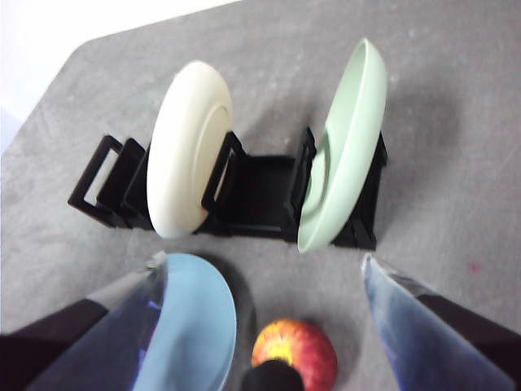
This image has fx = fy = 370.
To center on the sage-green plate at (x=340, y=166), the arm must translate right.
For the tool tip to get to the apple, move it 2.4 cm right, 15.1 cm down and 12.3 cm forward.
